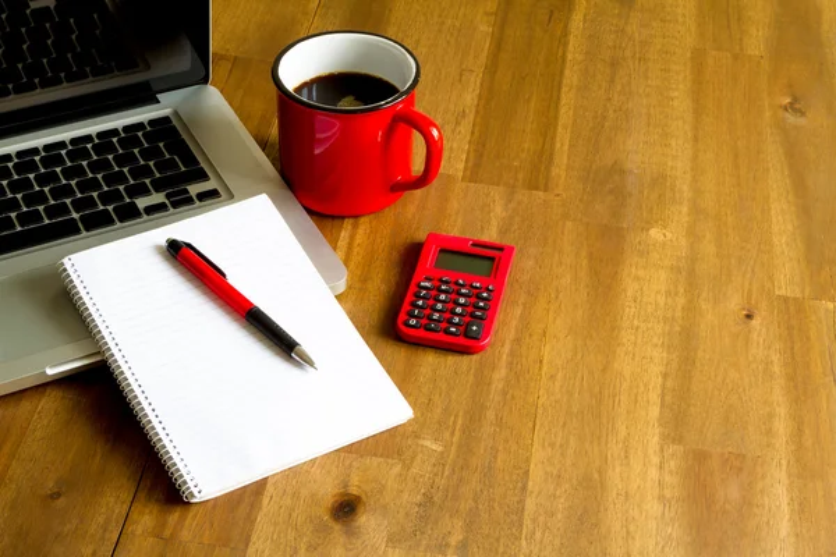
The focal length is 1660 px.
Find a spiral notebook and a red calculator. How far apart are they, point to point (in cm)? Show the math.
Spiral notebook: at (225, 357), depth ≈ 105.8 cm
Red calculator: at (454, 293), depth ≈ 111.3 cm
Difference across the image ≈ 15.3 cm
Depth difference = 111.3 - 105.8 = 5.5 cm
Total distance = √(difference across the image² + depth difference²) = √(15.3² + 5.5²) = 16.3 cm
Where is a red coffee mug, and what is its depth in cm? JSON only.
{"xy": [351, 134], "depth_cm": 112.3}
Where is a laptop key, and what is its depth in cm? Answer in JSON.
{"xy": [179, 180], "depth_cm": 114.5}
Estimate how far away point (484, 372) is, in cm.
108.7
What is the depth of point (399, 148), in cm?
115.1
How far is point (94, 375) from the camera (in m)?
1.07
